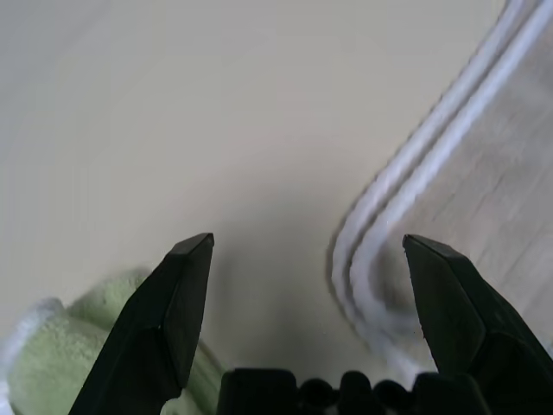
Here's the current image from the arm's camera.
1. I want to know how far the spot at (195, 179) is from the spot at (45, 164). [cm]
12.9 centimetres
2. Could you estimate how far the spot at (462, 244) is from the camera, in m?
0.174 metres
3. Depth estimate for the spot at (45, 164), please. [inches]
10.2 inches
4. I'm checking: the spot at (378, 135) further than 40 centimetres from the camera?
No
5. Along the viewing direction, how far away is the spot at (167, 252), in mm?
213 millimetres
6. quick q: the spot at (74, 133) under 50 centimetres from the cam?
Yes
